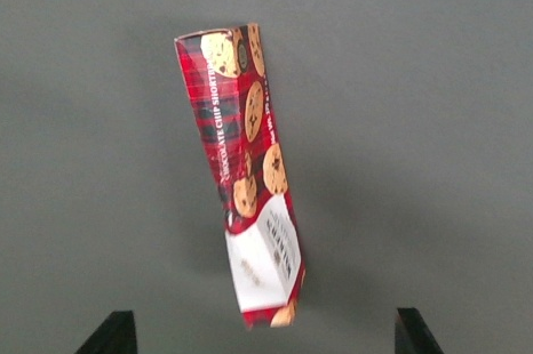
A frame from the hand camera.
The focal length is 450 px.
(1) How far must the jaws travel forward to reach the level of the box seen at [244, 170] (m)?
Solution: roughly 0.179 metres
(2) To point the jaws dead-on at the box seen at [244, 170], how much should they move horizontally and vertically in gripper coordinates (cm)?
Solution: 2.5 centimetres to the left and 2.2 centimetres up
